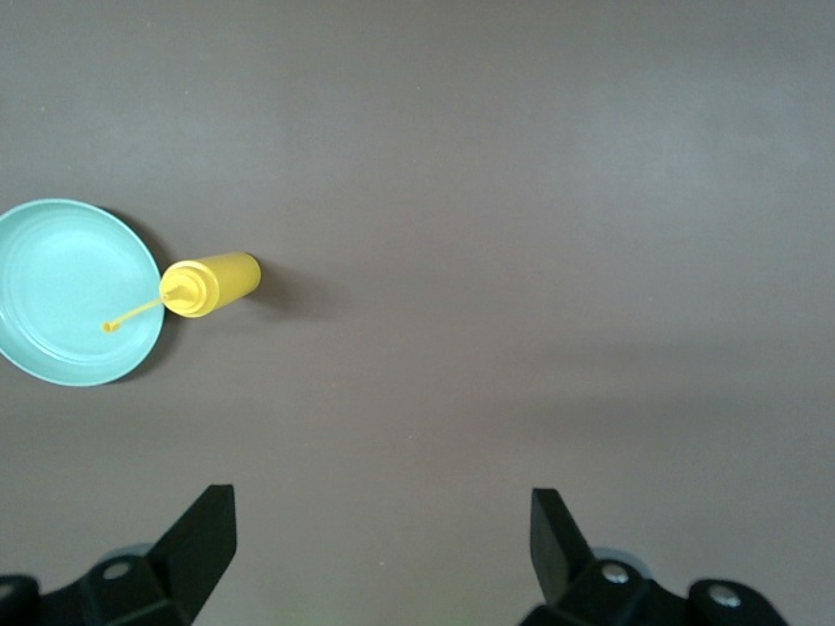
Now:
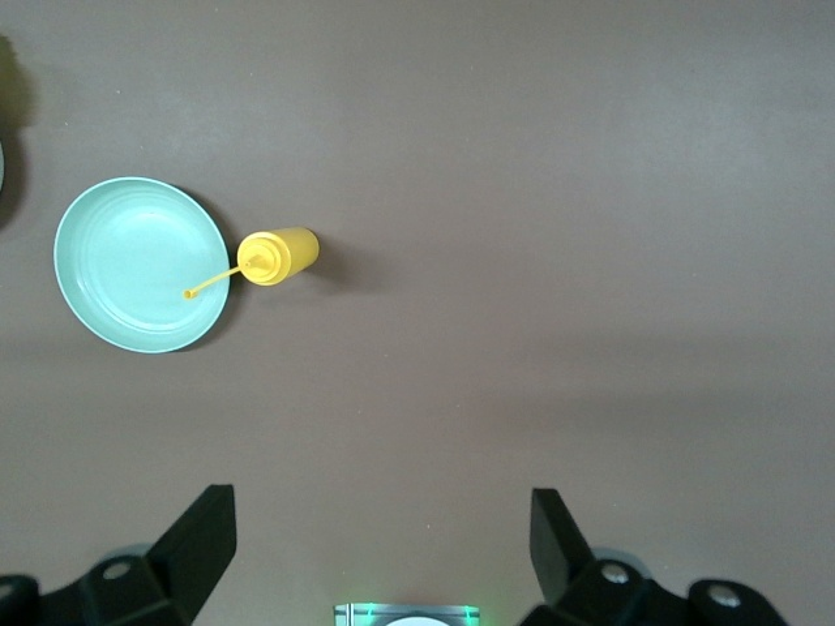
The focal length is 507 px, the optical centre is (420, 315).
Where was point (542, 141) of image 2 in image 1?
[491, 163]
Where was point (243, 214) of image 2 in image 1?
[180, 238]
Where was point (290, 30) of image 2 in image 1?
[227, 47]
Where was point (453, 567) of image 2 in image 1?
[408, 606]
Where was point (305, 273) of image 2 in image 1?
[246, 299]
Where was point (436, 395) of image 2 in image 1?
[387, 427]
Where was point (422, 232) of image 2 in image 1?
[369, 257]
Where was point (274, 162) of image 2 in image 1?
[212, 184]
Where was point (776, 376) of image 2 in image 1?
[735, 402]
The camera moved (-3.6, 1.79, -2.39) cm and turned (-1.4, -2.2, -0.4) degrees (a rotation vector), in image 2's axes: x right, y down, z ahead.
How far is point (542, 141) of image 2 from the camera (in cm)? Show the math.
In image 1: (491, 163)
Lens distortion: small
With the camera's turn undone = (491, 163) rotated by (1.4, 2.2, 0.4) degrees = (513, 149)
Parallax in x = 513 - 542 = -29 px
Pixels from centre = 513 - 420 = 93 px
Depth = (focal length · move right - pixels from centre · move ahead) / parallax = (507 · (-3.6) - 93 · (-2.39)) / (-29) = (-1825.2 - (-222.27)) / (-29) = -1602.93 / (-29) = 55.3 cm
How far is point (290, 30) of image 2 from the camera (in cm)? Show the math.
In image 1: (227, 47)
Lens distortion: small
With the camera's turn undone = (227, 47) rotated by (1.4, 2.2, 0.4) degrees = (248, 33)
Parallax in x = 248 - 290 = -42 px
Pixels from centre = 248 - 420 = -172 px
Depth = (focal length · move right - pixels from centre · move ahead) / parallax = (507 · (-3.6) - (-172) · (-2.39)) / (-42) = (-1825.2 - 411.08) / (-42) = -2236.28 / (-42) = 53.2 cm
